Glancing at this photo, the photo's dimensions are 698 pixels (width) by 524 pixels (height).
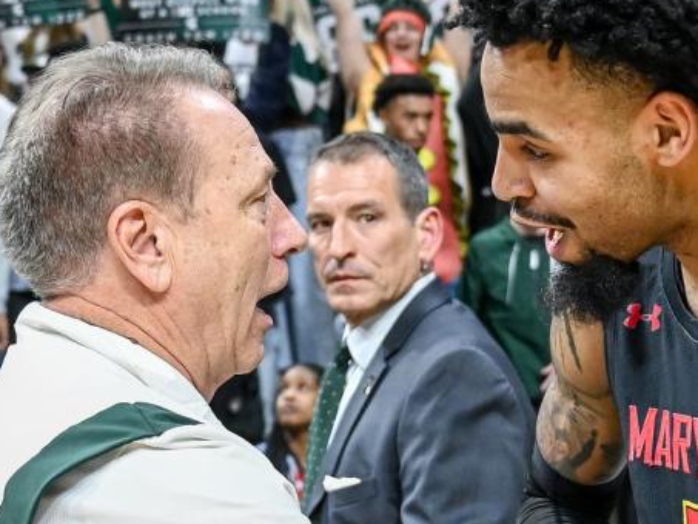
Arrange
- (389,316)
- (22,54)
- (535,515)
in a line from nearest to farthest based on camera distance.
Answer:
(535,515) → (389,316) → (22,54)

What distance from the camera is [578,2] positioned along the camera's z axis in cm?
218

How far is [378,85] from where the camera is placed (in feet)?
26.1

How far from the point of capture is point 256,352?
2.28 m

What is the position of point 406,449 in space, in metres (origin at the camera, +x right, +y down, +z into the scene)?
(0.11, 0.35, 3.77)

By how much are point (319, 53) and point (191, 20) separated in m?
1.06

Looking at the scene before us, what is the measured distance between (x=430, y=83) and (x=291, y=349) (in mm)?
1441

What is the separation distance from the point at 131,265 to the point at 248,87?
23.8ft

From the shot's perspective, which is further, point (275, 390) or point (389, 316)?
point (275, 390)

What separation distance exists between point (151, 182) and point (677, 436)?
2.16 feet

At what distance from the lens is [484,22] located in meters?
2.28

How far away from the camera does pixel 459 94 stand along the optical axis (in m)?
8.66

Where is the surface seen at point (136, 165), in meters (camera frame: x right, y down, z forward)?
(-0.23, -0.10, 2.18)

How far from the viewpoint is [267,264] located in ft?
7.47

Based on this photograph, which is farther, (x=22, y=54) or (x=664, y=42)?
(x=22, y=54)

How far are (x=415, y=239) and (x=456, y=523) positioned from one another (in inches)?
28.7

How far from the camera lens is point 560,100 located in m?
2.23

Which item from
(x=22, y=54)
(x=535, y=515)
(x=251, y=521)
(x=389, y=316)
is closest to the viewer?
(x=251, y=521)

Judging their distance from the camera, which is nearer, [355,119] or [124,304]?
[124,304]

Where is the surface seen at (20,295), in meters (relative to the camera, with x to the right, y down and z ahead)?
(-1.53, 0.16, 9.47)

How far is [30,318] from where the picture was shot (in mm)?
2192

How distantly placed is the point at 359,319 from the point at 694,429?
6.32 ft

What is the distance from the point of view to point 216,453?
79.8 inches
